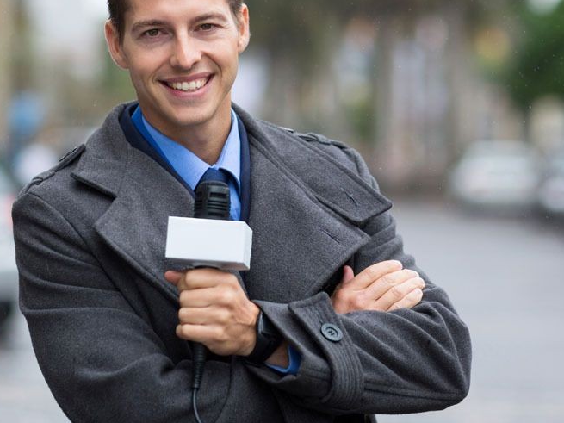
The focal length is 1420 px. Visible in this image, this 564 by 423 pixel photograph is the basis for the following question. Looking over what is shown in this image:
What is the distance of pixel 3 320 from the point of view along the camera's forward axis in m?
12.8

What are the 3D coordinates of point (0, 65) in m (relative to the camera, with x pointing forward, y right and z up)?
(41.27, -8.11, 4.19)

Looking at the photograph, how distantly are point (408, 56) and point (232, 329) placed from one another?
6725 cm

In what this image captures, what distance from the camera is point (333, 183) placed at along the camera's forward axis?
273cm

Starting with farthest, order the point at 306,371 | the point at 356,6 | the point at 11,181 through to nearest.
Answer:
the point at 356,6, the point at 11,181, the point at 306,371

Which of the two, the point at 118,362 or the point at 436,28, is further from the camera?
the point at 436,28

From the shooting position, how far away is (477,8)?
49.2m

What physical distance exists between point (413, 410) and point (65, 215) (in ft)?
2.33

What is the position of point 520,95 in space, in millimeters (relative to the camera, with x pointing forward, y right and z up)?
(43883, 7400, 3607)

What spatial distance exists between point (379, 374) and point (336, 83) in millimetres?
59309

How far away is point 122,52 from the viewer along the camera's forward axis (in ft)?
8.81

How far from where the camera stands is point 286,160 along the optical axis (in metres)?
2.74

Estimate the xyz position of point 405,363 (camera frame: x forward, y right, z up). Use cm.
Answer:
(256, 22, -27)

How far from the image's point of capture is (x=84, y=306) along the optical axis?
2483 millimetres

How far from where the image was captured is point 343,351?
97.1 inches

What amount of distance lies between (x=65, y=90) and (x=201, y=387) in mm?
76263

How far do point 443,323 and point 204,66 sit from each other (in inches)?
25.6

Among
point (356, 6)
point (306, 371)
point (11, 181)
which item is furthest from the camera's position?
point (356, 6)

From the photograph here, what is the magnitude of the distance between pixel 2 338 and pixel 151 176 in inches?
392

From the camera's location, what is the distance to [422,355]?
8.56 feet

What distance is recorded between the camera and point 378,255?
2.79 metres

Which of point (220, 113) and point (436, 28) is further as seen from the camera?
point (436, 28)

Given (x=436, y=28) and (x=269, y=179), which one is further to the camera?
(x=436, y=28)
